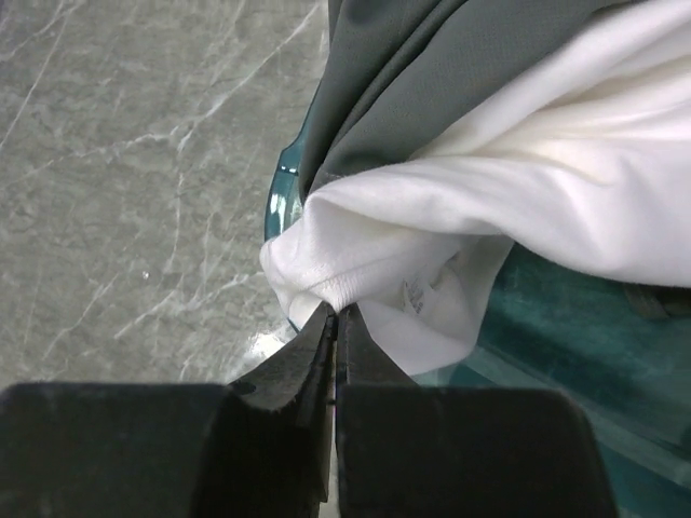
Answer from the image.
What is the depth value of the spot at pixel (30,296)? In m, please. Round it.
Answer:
Maybe 0.43 m.
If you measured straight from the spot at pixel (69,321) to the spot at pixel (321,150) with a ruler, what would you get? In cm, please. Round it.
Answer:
approx 35 cm
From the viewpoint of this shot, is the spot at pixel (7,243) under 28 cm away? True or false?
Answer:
False
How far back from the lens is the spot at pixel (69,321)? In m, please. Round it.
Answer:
0.40 m from the camera.
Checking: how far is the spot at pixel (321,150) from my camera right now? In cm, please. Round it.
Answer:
19 cm, roughly.
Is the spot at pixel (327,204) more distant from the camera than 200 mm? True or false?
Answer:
False
